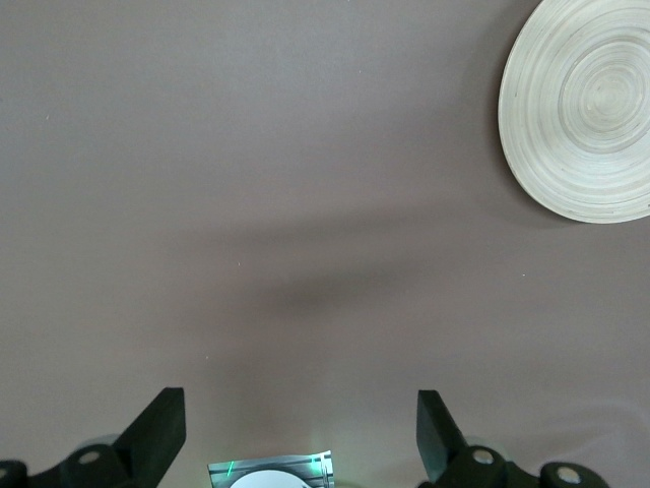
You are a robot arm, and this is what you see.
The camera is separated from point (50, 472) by eleven centimetres.
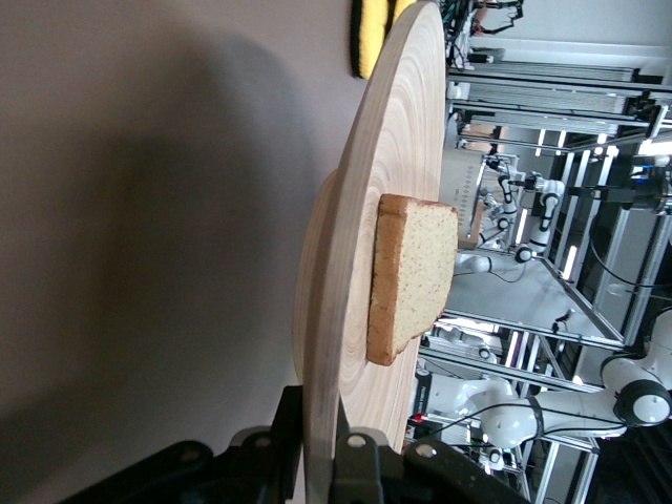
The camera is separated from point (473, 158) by one hundred ten centimetres.
